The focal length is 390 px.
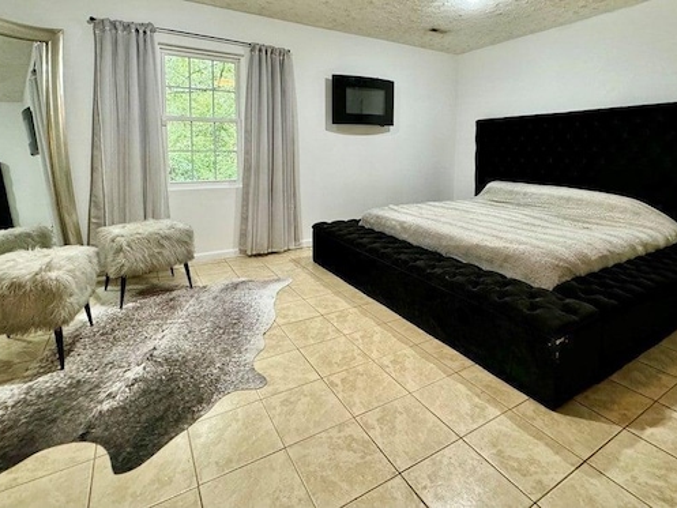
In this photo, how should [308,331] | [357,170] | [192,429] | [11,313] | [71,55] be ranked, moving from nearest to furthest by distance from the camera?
[192,429] → [11,313] → [308,331] → [71,55] → [357,170]

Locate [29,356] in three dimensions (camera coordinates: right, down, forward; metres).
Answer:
(-1.67, 0.55, 2.18)

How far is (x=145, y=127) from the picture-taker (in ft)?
11.2

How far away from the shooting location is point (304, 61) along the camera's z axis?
410 centimetres

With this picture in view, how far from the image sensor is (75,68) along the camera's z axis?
317 centimetres

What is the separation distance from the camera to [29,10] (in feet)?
9.79

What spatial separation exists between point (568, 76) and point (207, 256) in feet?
13.3

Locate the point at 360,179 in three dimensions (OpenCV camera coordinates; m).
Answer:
(0.28, -0.91, 4.69)

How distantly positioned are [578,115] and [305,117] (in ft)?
8.87

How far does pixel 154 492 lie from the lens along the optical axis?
4.20ft

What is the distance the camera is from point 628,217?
2.95 m

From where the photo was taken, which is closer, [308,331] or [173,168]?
[308,331]

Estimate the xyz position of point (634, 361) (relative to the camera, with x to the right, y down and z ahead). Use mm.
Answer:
(1561, 567, 1972)

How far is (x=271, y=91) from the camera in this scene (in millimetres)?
3885

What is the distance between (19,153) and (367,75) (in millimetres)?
3348

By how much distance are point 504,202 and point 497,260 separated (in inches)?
78.5

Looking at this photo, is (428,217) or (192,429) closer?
(192,429)

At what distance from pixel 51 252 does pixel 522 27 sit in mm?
4554

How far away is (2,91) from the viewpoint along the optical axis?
2.58 meters

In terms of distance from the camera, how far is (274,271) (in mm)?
3640

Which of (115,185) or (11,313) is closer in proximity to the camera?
(11,313)

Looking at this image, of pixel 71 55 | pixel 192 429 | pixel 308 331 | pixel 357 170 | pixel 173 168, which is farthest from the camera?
pixel 357 170

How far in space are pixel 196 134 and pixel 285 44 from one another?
1.28 meters
